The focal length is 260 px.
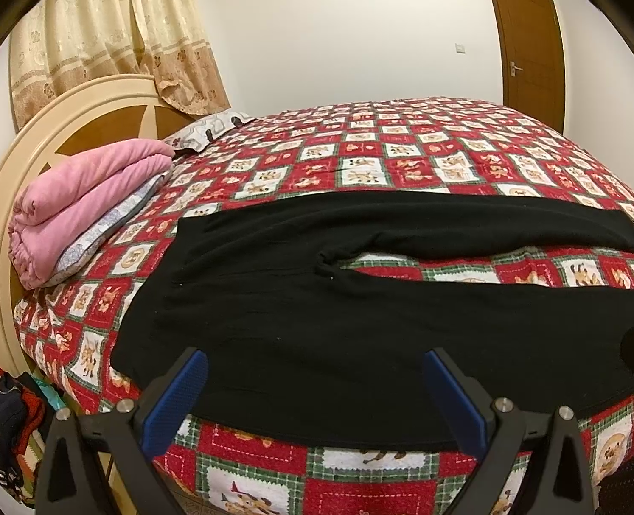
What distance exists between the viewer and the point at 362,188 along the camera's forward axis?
39.3cm

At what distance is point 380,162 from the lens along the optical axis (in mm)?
485

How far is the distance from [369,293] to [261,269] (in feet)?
0.386

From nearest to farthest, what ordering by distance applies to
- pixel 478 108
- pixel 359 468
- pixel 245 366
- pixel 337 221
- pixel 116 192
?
pixel 359 468
pixel 245 366
pixel 337 221
pixel 116 192
pixel 478 108

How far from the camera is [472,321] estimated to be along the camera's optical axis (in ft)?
0.595

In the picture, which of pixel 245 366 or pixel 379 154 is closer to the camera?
pixel 245 366

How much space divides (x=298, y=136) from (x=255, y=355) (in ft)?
2.338

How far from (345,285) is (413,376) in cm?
10.2

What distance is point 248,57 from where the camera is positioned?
1713mm

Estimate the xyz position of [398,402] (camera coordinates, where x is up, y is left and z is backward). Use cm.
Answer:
(-9.9, -5.7, -15.2)

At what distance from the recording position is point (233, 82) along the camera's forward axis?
1765 mm

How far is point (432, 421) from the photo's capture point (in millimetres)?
137

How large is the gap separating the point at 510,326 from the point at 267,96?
2.387m

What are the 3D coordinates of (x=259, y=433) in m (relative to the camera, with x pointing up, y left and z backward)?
(-0.132, 0.043, -0.160)

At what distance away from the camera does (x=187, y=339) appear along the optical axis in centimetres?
21.5

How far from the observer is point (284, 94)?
1.932m

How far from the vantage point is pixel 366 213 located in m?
0.292

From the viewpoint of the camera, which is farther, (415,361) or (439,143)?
(439,143)

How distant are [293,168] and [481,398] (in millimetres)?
522

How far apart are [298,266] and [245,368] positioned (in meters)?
0.115

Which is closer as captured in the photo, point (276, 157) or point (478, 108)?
point (276, 157)

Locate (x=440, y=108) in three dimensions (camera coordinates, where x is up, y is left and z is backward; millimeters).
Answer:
(680, -553, -932)

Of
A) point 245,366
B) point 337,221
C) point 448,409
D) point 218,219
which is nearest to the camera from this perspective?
point 448,409
